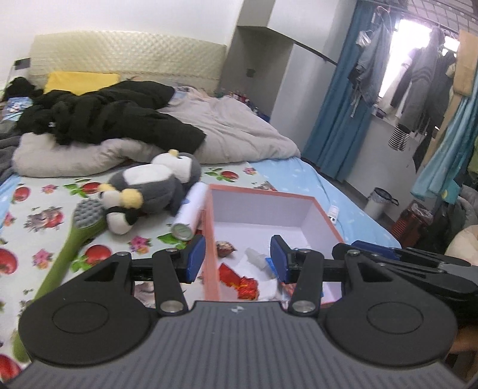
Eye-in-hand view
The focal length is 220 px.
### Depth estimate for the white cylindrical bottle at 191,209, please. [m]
0.553 m

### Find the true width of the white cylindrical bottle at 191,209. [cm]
5.4 cm

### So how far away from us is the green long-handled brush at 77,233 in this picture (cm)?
40.0 cm

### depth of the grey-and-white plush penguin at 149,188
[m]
0.497 m

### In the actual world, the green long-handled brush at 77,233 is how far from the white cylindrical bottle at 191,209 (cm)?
29.0 cm

